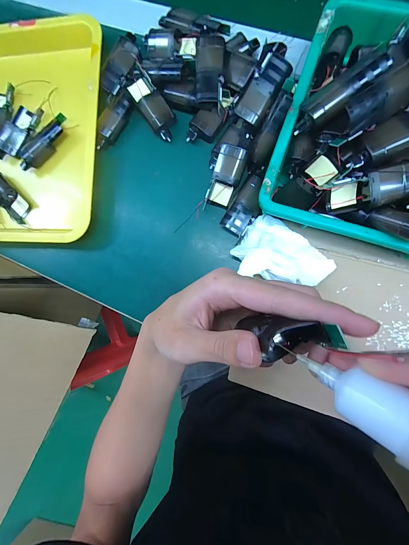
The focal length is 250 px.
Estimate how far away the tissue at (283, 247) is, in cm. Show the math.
Edges: (247, 226), (323, 280)
Physical size ≈ 11.3 cm
Apparent size = sqrt((323 - 247)^2 + (280 - 226)^2) = 93 px
Distance from the camera = focal length * physical size / apparent size = 250 * 11.3 / 93 = 30.4 cm
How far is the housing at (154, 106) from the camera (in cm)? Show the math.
Edges: (131, 79), (172, 137)
Physical size ≈ 9.9 cm
Apparent size = sqrt((172 - 131)^2 + (137 - 79)^2) = 71 px
Distance from the camera = focal length * physical size / apparent size = 250 * 9.9 / 71 = 34.9 cm
